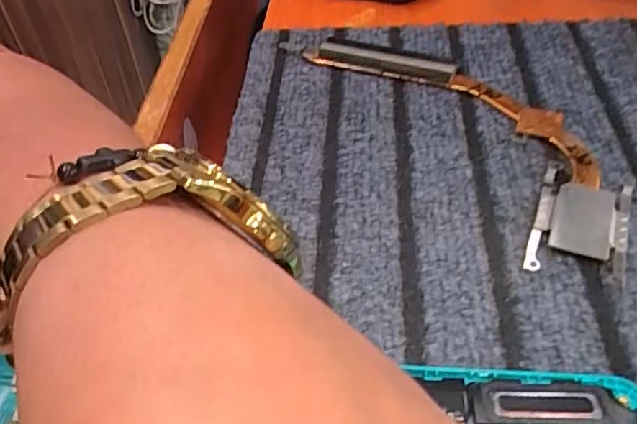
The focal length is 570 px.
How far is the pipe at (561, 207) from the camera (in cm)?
29.1
